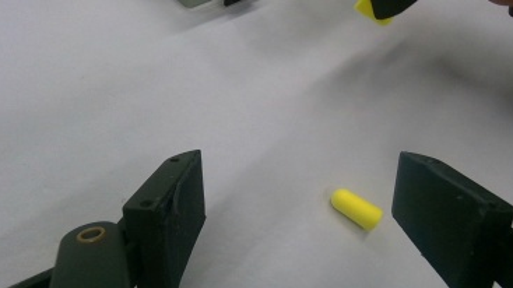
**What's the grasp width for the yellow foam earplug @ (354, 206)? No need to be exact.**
Best guess: 1cm.

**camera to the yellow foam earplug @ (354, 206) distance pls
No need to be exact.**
The depth is 15cm.

